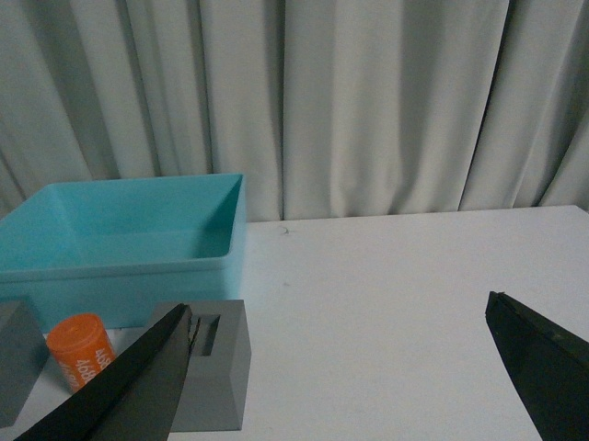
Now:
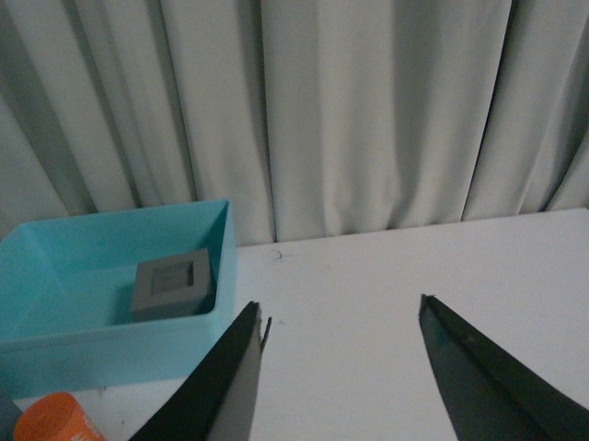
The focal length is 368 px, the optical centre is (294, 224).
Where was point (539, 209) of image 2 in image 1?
[532, 204]
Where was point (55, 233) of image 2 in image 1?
[78, 196]
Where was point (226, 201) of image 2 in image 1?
[241, 175]
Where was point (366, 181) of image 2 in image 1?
[371, 166]
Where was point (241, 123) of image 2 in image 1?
[260, 101]
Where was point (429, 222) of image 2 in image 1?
[428, 210]
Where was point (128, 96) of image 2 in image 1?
[160, 68]
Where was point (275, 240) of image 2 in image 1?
[282, 218]
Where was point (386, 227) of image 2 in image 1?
[388, 212]
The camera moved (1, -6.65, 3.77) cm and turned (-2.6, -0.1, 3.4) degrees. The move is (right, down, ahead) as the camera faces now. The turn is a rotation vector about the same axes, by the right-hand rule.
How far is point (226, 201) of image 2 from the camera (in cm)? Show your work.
In image 1: (241, 175)
Lens distortion: small
Corrected for the turn = (241, 175) rotated by (2.6, 0.1, -3.4) degrees = (238, 161)
Disparity in y = 161 − 201 = -40 px
Pixels from centre = 161 − 224 = -63 px
Depth = (focal length × move down − pixels from centre × move ahead) / disparity = (368 × (-6.65) − (-63) × 3.77) / (-40) = (-2447.2 − (-237.51)) / (-40) = -2209.69 / (-40) = 55.2 cm
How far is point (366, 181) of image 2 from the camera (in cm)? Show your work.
In image 1: (371, 166)
Lens distortion: small
Corrected for the turn = (371, 166) rotated by (2.6, 0.1, -3.4) degrees = (368, 144)
Disparity in y = 144 − 181 = -37 px
Pixels from centre = 144 − 224 = -80 px
Depth = (focal length × move down − pixels from centre × move ahead) / disparity = (368 × (-6.65) − (-80) × 3.77) / (-37) = (-2447.2 − (-301.6)) / (-37) = -2145.6 / (-37) = 58.0 cm
